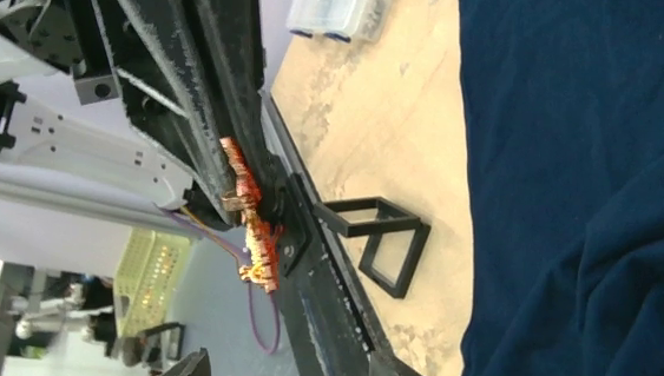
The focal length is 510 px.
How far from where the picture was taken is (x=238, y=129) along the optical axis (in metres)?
0.159

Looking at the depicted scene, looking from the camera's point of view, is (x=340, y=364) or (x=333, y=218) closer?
(x=333, y=218)

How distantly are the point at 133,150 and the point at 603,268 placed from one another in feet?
1.502

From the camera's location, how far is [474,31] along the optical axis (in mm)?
443

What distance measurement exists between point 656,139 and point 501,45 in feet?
0.511

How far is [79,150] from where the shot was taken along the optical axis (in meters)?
0.508

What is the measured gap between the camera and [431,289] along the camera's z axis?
41.7cm

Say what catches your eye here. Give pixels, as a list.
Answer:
- brooch [249, 218]

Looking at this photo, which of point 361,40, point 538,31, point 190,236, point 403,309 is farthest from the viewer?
point 190,236

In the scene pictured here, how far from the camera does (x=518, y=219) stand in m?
0.354

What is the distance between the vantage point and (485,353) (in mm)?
339

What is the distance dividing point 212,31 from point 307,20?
21.18 inches

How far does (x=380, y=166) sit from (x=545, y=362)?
26.6 cm

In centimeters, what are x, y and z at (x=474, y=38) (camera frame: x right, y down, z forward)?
(11.6, -12.2, 44.0)

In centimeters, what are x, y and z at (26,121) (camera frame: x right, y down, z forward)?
(-29.4, -6.4, 47.8)

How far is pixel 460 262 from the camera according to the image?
39.6 centimetres

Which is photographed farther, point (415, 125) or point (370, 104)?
point (370, 104)

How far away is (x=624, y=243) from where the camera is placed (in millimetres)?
260
